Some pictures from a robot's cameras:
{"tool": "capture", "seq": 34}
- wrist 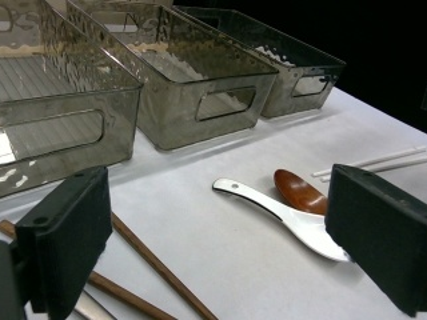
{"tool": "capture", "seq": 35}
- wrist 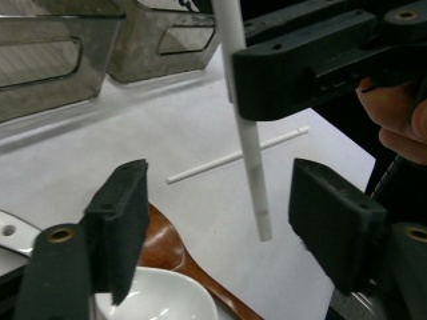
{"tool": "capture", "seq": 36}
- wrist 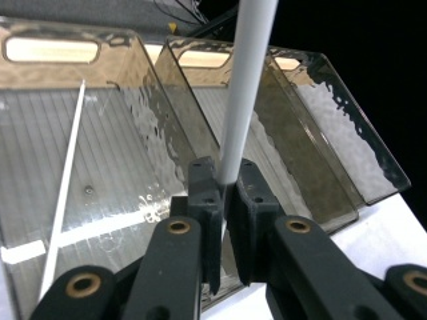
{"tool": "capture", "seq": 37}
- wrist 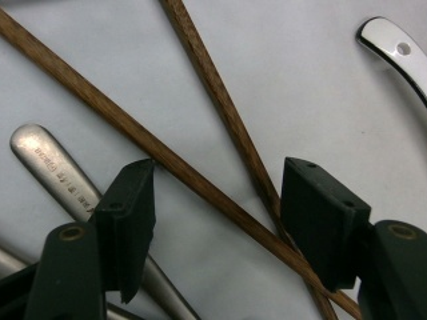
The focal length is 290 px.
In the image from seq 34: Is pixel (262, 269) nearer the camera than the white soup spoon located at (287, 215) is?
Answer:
yes
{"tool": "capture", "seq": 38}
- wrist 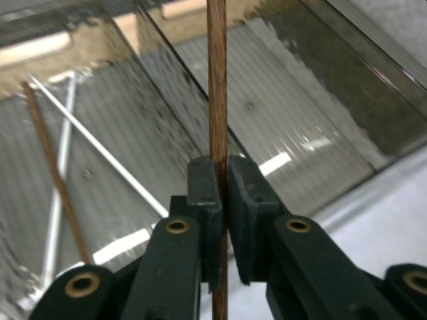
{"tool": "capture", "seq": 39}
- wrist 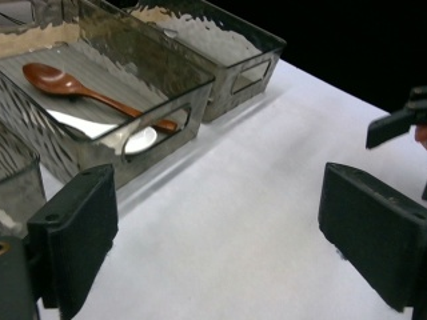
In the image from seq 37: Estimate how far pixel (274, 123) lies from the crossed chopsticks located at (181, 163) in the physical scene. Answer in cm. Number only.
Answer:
4.5
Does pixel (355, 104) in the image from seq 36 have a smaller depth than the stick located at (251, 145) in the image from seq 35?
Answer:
no
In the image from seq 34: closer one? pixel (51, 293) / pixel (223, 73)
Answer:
pixel (51, 293)
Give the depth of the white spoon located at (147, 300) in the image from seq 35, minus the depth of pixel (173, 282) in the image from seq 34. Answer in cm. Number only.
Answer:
-3.3
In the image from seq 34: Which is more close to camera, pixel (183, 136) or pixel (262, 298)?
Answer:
pixel (262, 298)
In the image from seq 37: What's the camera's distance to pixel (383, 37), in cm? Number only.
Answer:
13.8
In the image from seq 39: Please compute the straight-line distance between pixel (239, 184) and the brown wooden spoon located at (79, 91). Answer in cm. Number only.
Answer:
20.2
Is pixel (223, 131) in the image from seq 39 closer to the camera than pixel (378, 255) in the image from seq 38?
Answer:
no
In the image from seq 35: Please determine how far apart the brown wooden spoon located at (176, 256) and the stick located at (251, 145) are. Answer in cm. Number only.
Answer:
10.4
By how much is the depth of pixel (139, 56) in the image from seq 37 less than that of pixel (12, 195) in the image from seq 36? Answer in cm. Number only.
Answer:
12.3
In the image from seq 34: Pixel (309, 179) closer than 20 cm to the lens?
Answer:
no
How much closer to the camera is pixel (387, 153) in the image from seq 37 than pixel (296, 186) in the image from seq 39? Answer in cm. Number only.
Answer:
17.2
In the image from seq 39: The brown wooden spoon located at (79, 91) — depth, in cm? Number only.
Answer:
31.0
